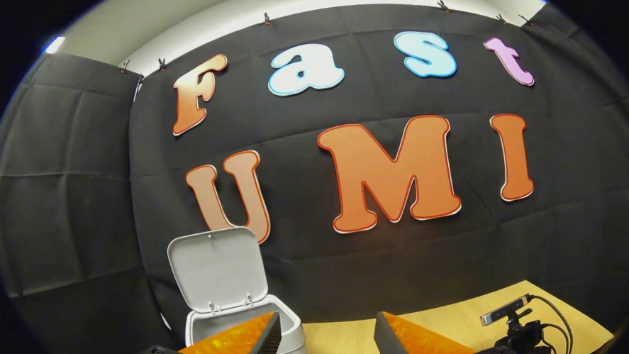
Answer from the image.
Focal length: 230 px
Which is more close to camera, the point at x=177, y=252 or the point at x=314, y=69?

Should be the point at x=177, y=252.

If I'm looking through this camera, how far away is the point at x=347, y=191? Roughly is fine.

I'd say 63 cm.

Does the camera see the point at x=287, y=343 at a greater distance than the point at x=332, y=115?

no

how far is the point at x=296, y=272 from the point at x=347, y=191 in real life
Roughly is fine.

~34 cm

Depth to the point at x=323, y=208, please. Roughly is fine.

Roughly 65 cm.

